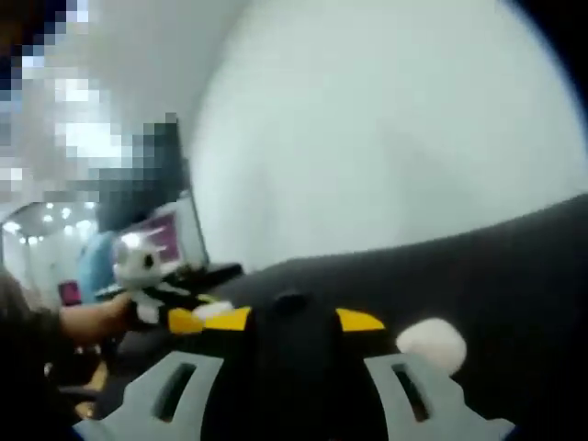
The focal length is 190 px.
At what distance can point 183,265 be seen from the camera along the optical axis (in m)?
0.69

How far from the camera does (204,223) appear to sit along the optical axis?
6.765ft

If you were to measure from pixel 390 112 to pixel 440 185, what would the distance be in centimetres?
22.5

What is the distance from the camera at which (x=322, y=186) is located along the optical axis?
0.66 meters

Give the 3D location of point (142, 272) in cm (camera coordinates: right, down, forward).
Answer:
(-22.1, 7.4, 21.3)

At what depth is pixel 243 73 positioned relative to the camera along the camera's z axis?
0.89 meters

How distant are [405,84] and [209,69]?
5.680 ft

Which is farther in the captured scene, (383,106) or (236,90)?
(236,90)

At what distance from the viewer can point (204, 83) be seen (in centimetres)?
136.1

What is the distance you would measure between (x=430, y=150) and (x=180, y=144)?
0.86m

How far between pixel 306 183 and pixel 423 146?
1.467 ft

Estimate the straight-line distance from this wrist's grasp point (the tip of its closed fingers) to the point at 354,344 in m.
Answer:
0.06

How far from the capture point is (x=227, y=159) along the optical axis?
1226mm

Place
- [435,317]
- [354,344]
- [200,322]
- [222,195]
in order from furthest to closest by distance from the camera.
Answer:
[222,195]
[200,322]
[435,317]
[354,344]

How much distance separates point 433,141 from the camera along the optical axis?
1.122 ft

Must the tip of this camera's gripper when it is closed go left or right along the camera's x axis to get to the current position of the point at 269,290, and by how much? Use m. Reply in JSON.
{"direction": "left", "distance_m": 0.073}

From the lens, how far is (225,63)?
104.6 cm

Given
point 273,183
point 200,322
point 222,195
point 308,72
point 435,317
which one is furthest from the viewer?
point 222,195

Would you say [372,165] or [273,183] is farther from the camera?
[273,183]

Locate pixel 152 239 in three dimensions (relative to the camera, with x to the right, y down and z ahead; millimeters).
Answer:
(-634, 80, 704)

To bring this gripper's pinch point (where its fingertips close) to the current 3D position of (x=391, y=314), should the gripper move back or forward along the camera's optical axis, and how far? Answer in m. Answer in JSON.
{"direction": "forward", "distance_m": 0.058}

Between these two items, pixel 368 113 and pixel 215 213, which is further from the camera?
pixel 215 213

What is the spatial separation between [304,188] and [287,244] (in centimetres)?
29.8

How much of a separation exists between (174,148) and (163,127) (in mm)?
145

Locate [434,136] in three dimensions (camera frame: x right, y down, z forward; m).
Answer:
(0.326, -0.199, 0.335)

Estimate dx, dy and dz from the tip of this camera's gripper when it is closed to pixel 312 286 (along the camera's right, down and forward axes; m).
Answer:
(0.029, 0.085, 0.277)

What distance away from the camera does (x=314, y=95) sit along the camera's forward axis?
581 mm
